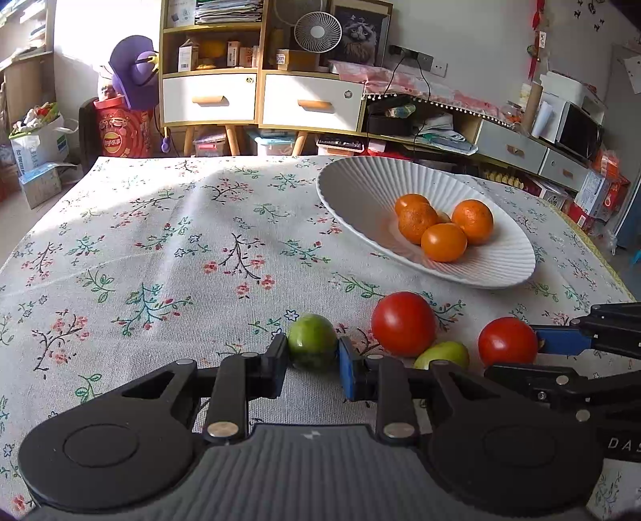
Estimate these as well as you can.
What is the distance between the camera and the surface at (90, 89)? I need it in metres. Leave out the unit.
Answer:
0.928
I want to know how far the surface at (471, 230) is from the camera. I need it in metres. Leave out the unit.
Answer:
0.233
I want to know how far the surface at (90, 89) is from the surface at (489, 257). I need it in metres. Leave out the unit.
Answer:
1.664
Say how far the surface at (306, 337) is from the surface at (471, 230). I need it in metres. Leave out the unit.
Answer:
0.184
